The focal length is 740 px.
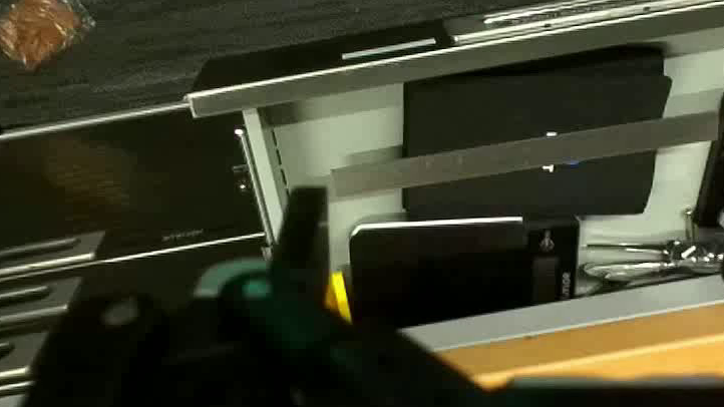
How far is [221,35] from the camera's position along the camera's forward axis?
1334 mm

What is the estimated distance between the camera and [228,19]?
4.337 ft

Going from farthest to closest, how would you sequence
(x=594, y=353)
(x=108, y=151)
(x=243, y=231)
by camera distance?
(x=108, y=151) → (x=243, y=231) → (x=594, y=353)

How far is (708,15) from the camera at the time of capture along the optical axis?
528mm

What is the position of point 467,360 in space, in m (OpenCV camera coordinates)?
(0.084, 0.124, 0.583)

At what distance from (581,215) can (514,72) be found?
150mm

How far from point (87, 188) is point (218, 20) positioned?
450 mm

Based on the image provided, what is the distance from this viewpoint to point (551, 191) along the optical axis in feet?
2.055

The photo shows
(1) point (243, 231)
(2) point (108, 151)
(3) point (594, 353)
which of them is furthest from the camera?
(2) point (108, 151)

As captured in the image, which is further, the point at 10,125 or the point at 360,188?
the point at 10,125

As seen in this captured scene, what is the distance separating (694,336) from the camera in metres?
0.562

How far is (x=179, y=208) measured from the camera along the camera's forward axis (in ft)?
2.993

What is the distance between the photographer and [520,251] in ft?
2.088

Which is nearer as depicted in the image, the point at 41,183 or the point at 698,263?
the point at 698,263

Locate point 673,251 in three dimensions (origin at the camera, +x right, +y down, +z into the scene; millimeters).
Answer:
(290, 44, 674)

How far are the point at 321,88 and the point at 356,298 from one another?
0.205 meters

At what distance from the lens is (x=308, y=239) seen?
131 millimetres

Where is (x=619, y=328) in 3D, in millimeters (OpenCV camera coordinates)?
(206, 100, 584)

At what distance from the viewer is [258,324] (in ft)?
0.349

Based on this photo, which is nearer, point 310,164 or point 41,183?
point 310,164

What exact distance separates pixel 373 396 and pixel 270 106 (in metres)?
0.509

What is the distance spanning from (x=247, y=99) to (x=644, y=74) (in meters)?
0.310

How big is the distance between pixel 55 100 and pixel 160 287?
0.785 m
